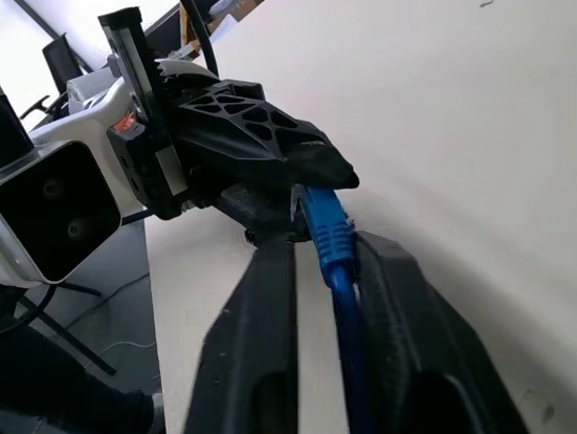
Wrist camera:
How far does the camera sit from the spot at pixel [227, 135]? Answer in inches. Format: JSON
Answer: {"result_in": 5}
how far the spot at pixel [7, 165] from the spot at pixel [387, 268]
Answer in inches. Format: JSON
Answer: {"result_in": 6}
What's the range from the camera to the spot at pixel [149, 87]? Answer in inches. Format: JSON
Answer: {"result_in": 6}
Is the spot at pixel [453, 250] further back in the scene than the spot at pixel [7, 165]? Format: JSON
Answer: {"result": true}
